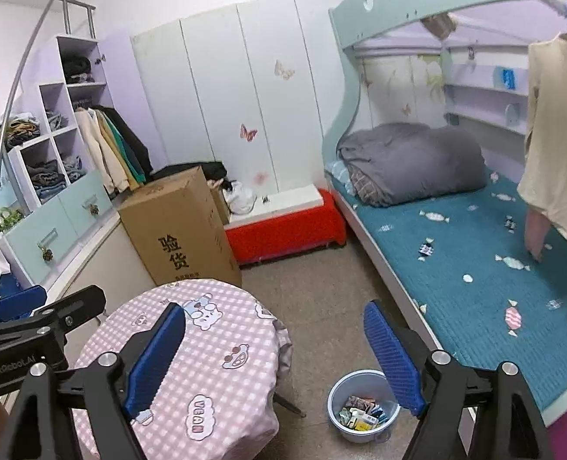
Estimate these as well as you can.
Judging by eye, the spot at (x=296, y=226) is 1.76 meters from the camera.
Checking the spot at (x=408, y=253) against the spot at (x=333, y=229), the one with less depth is the spot at (x=408, y=253).
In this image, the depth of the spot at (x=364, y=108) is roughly 1.76 meters.
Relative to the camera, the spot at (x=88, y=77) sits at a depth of 1.22 meters.
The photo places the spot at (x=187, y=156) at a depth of 1.82 meters.
